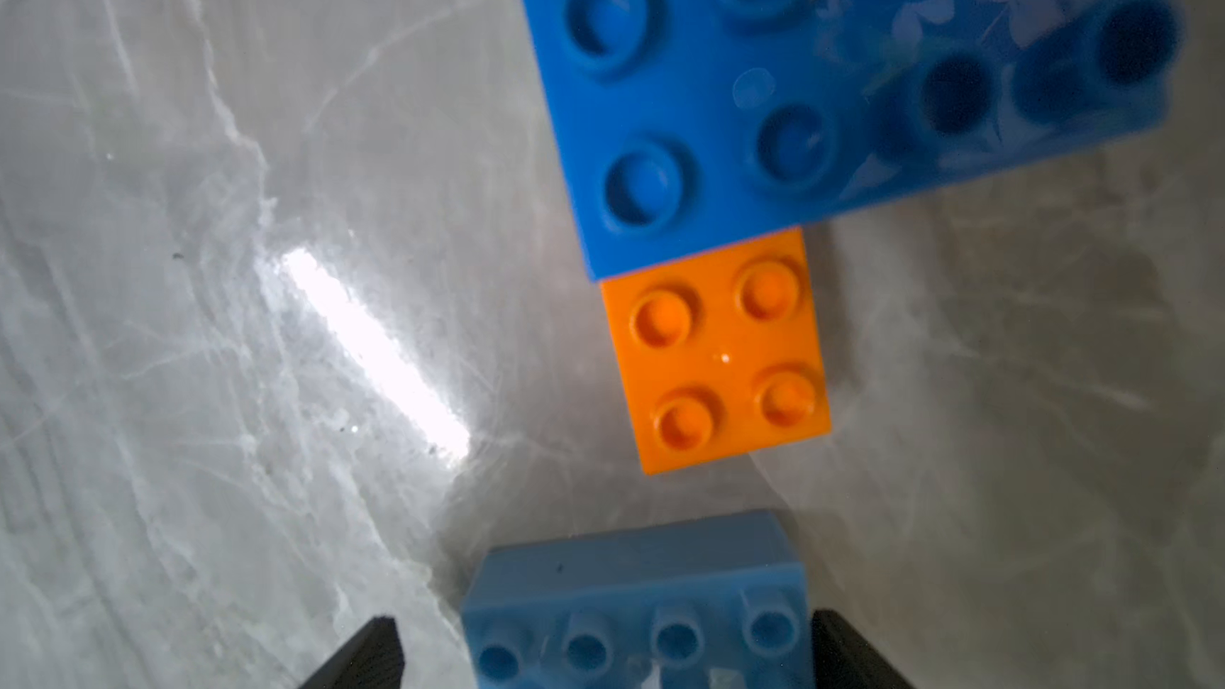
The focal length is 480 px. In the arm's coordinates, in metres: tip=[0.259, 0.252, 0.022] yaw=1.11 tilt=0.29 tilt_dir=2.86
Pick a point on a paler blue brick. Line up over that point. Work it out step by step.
Paler blue brick: at (640, 657)
Where the gripper would land: (595, 644)
Error right in the image ≈ 0.008 m
Error up in the image ≈ 0.004 m
Image right, in the arm's axes = (cos(yaw), sin(yaw)) = (cos(1.11), sin(1.11)) = (0.445, 0.896)
Image up, in the arm's axes = (-sin(yaw), cos(yaw)) = (-0.896, 0.445)
Move = error right × image right + error up × image up = 0.008 × (0.445, 0.896) + 0.004 × (-0.896, 0.445) = (0.000, 0.009) m
Target = tip + move = (0.259, 0.252) + (0.000, 0.009) = (0.259, 0.261) m
Length of the move = √(0.000² + 0.009²) = 0.009 m
Already lined up (within 0.02 m)? 0.009 < 0.02, so yes
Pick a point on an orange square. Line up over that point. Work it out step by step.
Orange square: at (717, 353)
Where the gripper would land: (595, 644)
Error right in the image ≈ 0.019 m
Error up in the image ≈ 0.055 m
Image right, in the arm's axes = (cos(yaw), sin(yaw)) = (cos(1.11), sin(1.11)) = (0.445, 0.896)
Image up, in the arm's axes = (-sin(yaw), cos(yaw)) = (-0.896, 0.445)
Move = error right × image right + error up × image up = 0.019 × (0.445, 0.896) + 0.055 × (-0.896, 0.445) = (-0.041, 0.041) m
Target = tip + move = (0.259, 0.252) + (-0.041, 0.041) = (0.218, 0.293) m
Length of the move = √((-0.041)² + 0.041²) = 0.058 m
Already lined up (within 0.02 m)? 0.058 ≥ 0.02, so no
